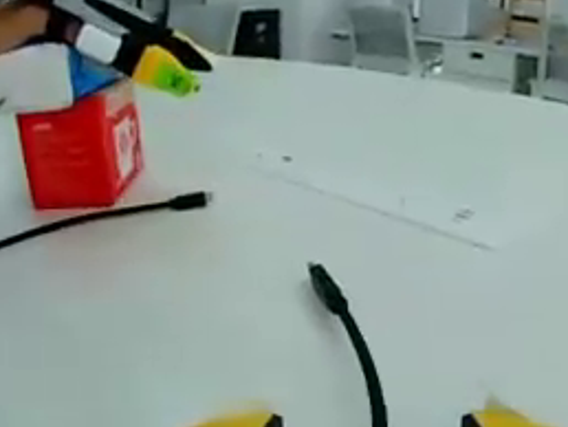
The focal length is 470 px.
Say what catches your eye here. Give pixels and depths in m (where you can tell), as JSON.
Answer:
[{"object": "red box", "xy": [80, 148], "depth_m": 0.358}, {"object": "black data cable", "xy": [377, 406]}]

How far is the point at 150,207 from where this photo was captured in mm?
369

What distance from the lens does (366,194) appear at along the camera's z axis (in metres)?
0.38

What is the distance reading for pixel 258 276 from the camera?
0.925 feet

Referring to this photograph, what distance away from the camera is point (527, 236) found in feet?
1.00

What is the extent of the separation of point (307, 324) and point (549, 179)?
309mm

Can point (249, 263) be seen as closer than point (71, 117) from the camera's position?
Yes

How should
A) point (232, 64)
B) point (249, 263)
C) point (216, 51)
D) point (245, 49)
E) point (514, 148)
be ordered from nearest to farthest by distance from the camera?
point (249, 263)
point (514, 148)
point (232, 64)
point (216, 51)
point (245, 49)

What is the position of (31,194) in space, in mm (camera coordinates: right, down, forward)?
(-227, -13, 375)

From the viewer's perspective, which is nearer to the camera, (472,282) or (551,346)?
(551,346)

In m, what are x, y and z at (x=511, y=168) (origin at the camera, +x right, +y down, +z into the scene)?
(0.231, -0.045, 0.433)

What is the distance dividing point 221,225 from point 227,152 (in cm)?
16.9

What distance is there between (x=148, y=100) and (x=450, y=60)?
1.79 m

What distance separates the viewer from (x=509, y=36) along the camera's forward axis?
2.38 metres

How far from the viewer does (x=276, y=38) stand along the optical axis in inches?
103.99

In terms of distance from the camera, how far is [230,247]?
12.32 inches

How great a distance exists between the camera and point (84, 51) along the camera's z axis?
29.7 centimetres

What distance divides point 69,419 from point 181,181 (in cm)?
27.3
